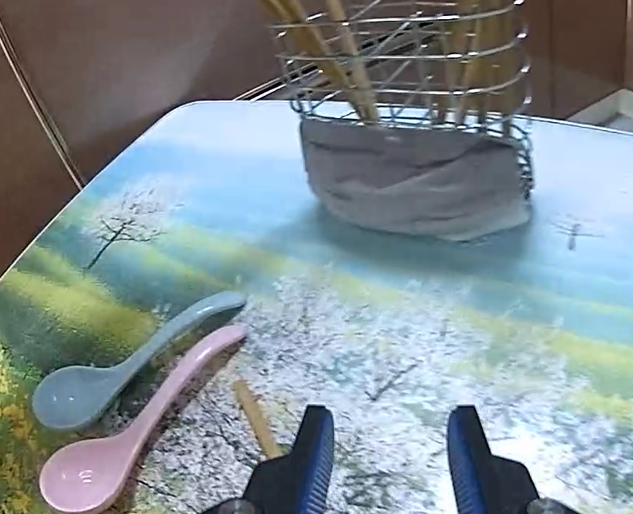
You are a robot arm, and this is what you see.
Give the depth of point (x=180, y=321) relative to the camera.
A: 38.1 inches
B: 20.5 inches
C: 11.1 inches

C: 11.1 inches

Depth to point (x=195, y=223), please.
A: 5.7 inches
B: 14.9 inches
C: 9.2 inches

B: 14.9 inches

I need to know which is nearer the camera, point (x=409, y=494) or point (x=298, y=179).
A: point (x=298, y=179)
B: point (x=409, y=494)

B: point (x=409, y=494)

depth check: point (x=343, y=342) beyond point (x=182, y=482)?
A: Yes
B: No

A: Yes

How far is point (x=107, y=36) from me, looking through this camera?
A: 19.3 inches
B: 29.4 inches

A: 19.3 inches

How much distance lies between point (x=409, y=494) and point (x=107, y=36), point to point?
A: 13.5 inches
B: 21.5 inches
C: 8.4 inches

B: 21.5 inches

Measure the straight-line distance from point (x=343, y=342) to point (x=182, y=482).
A: 7.7 inches
B: 4.4 inches

B: 4.4 inches

